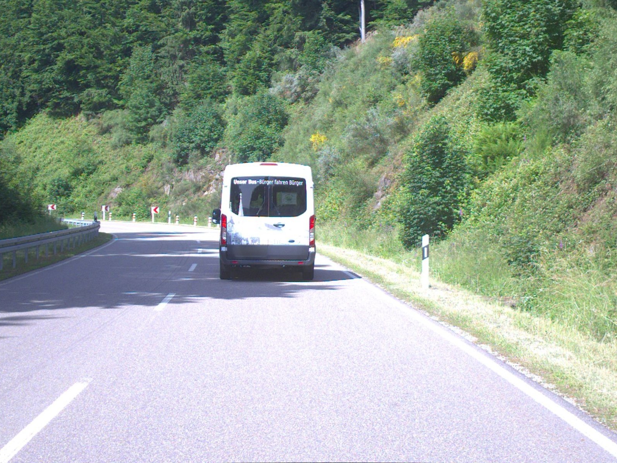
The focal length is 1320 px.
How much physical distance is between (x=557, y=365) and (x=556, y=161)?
24035 mm

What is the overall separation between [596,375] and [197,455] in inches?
190

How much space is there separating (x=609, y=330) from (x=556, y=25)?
3001 cm

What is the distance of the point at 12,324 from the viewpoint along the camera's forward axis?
57.3ft

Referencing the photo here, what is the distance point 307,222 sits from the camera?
26604mm

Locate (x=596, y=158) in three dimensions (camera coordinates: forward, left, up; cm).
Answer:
(2876, -629, 157)

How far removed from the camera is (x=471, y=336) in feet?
53.0

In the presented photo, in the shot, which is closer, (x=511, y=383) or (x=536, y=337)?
(x=511, y=383)

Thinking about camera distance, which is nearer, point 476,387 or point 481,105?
point 476,387

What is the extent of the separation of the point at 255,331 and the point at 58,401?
19.9ft

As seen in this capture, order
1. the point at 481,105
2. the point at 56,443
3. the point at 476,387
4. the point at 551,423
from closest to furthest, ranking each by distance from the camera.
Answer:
1. the point at 56,443
2. the point at 551,423
3. the point at 476,387
4. the point at 481,105

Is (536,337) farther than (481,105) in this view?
No

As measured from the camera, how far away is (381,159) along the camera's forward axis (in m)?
66.2

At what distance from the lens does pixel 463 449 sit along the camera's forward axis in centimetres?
852

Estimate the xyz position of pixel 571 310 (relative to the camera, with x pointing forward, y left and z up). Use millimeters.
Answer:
(20003, -3993, -1190)

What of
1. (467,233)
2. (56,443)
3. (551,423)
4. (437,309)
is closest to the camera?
(56,443)

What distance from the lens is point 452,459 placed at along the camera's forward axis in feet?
26.8

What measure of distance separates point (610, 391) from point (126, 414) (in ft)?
13.2

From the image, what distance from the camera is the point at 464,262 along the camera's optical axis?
105 feet

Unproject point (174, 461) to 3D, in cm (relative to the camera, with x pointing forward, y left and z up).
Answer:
(797, 80, -137)

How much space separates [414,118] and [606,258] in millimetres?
44338

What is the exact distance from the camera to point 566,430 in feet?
30.5

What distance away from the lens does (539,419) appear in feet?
32.0
